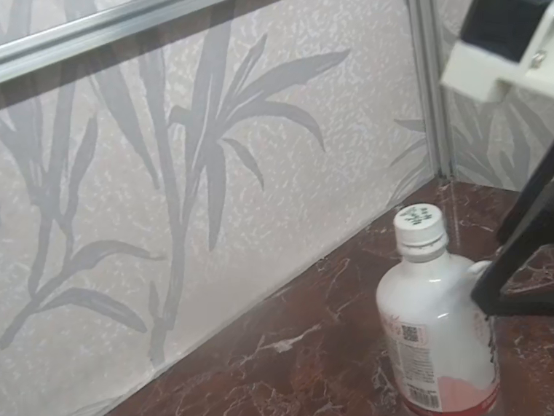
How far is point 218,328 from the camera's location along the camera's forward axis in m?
0.70

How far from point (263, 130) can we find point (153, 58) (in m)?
0.18

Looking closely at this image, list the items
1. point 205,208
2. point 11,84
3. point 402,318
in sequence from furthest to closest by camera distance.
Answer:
point 205,208 > point 11,84 > point 402,318

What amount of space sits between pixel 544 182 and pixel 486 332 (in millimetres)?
95

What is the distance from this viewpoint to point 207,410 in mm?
544

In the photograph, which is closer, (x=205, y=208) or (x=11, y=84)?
(x=11, y=84)

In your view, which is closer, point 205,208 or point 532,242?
point 532,242

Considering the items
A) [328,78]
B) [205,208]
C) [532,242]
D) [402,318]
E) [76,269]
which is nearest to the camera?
[532,242]

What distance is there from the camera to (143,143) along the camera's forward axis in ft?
2.02

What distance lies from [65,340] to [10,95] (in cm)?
27.2

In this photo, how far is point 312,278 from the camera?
2.348 feet

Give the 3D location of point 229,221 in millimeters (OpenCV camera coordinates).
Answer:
(-68, 21, 704)

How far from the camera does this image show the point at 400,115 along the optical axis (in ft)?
2.88

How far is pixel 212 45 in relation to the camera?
2.136 feet

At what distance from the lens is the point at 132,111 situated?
23.64 inches

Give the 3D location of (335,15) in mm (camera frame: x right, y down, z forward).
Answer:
(87, -267, 760)

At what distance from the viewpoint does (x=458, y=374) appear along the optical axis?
1.038 ft

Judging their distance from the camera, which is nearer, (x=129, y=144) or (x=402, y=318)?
(x=402, y=318)

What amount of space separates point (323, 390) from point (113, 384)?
0.951 ft

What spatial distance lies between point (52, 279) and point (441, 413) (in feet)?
1.48

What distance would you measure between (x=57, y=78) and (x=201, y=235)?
0.831 feet

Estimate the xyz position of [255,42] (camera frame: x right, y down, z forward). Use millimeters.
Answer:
(-30, -208, 686)

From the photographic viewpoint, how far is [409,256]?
31.4 cm
